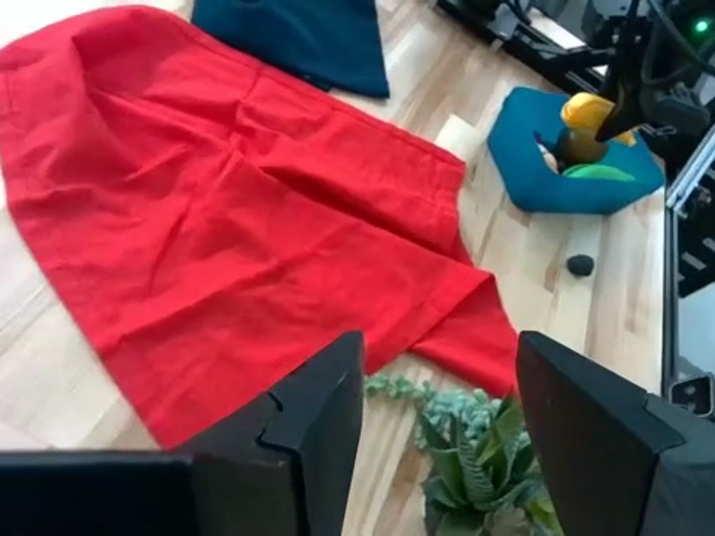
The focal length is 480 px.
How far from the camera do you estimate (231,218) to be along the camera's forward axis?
377 mm

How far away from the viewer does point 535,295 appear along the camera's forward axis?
45.5 centimetres

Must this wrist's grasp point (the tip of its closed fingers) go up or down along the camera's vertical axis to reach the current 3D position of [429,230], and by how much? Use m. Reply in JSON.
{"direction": "up", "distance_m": 0.054}

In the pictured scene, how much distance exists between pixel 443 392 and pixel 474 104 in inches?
14.88

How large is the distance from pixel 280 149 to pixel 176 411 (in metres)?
0.228

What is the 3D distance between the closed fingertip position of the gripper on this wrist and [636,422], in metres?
0.049

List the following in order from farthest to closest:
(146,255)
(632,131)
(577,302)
(632,131), (577,302), (146,255)

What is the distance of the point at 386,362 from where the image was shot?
1.202 feet

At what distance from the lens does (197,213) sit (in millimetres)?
372

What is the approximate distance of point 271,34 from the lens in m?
0.485

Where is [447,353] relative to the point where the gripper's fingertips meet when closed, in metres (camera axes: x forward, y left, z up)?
(0.272, -0.051, -0.048)

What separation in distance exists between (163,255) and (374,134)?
0.241m

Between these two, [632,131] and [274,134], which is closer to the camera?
[274,134]

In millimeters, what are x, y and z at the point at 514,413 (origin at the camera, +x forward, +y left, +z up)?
(248, -83, -77)

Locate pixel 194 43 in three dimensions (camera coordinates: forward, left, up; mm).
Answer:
(466, 151, 209)

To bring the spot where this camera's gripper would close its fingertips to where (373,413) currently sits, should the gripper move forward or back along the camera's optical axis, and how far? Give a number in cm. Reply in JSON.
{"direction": "forward", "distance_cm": 23.5}

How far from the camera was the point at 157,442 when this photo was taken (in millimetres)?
294

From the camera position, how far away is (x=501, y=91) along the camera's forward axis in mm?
621

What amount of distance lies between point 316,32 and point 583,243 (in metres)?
0.374

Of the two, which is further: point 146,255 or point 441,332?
point 441,332

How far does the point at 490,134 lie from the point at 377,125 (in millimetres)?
140

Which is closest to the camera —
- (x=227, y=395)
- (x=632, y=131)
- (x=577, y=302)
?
(x=227, y=395)

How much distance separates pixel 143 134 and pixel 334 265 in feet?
0.581

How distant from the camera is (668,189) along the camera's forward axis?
0.642 m

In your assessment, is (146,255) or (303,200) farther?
(303,200)

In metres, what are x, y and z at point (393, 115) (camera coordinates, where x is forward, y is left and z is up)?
(0.518, -0.040, 0.164)

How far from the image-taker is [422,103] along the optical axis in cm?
54.7
